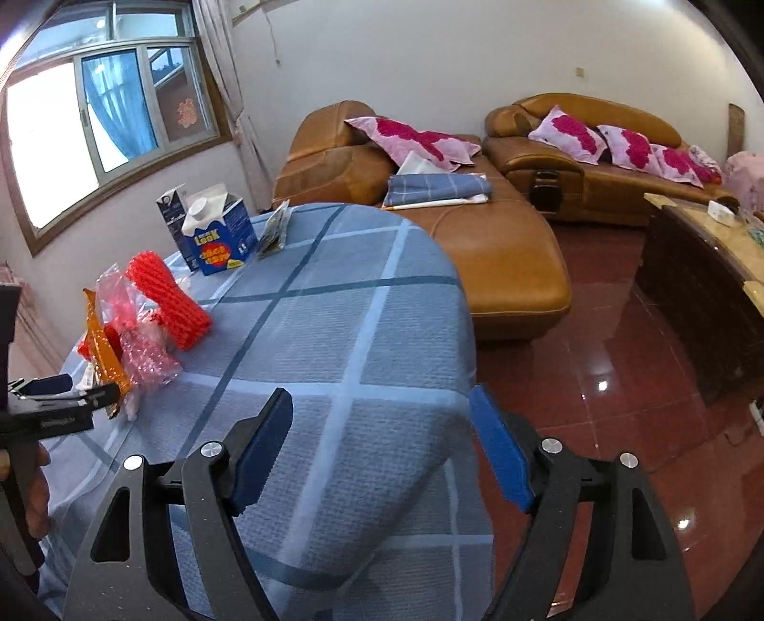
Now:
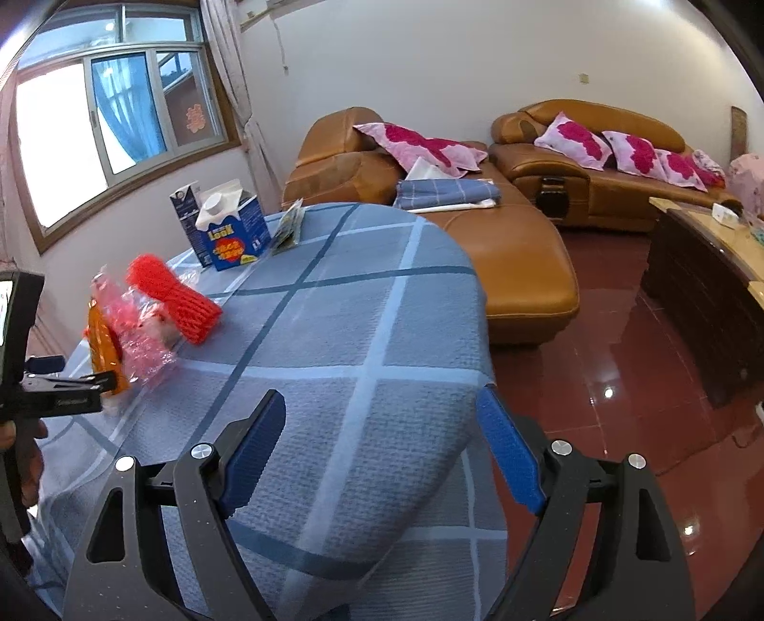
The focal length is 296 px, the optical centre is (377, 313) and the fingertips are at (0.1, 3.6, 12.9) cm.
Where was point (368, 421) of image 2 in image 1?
[344, 441]
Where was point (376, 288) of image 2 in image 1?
[357, 299]
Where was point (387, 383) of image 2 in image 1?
[363, 403]
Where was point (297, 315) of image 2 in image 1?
[280, 327]
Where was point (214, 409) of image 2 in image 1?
[201, 423]
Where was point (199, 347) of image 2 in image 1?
[187, 357]
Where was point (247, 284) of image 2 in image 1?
[232, 291]
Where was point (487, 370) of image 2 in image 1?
[464, 389]
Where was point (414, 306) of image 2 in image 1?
[394, 320]
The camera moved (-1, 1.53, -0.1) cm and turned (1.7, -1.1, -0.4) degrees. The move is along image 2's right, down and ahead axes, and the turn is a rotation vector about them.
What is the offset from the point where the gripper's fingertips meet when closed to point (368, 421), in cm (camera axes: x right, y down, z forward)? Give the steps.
Match in image 1: (344, 441)
Lens distortion: too large to triangulate
Estimated depth ≈ 13.6 cm
Right of the camera ≈ -0.4 cm
Down from the camera ≈ 5.2 cm
From the fingertips = (right, down, depth) − fingertips = (-0.4, 5.2, 13.6) − (0.1, 3.6, 12.9) = (-0.5, 1.6, 0.7) cm
Between the fingers? maybe
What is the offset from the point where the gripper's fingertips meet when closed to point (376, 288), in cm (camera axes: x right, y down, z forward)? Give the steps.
Match in image 1: (357, 299)
Lens distortion: small
With the camera's turn undone = (357, 299) rotated by (-1.7, 1.1, 0.4) degrees = (363, 308)
Shift in y = 308 − 288 = 20 px
Pixels from centre = 308 − 313 = -5 px
Depth = (focal length × move down − pixels from centre × move ahead) ÷ shift = (296 × 1.53 − (-5) × (-0.1)) ÷ 20 = (452.88 − 0.5) ÷ 20 = 452.38 ÷ 20 = 22.6 cm
Right of the camera = (x − centre x) × depth ÷ focal length = (376 − 377) × 22.6 ÷ 296 = -0.1 cm
Down from the camera = (y − centre y) × depth ÷ focal length = (288 − 313) × 22.6 ÷ 296 = -1.9 cm
From the fingertips = (right, down, depth) − fingertips = (-0.1, -1.9, 22.6) − (0.1, 3.6, 12.9) = (-0.2, -5.5, 9.7) cm
Between the fingers? no
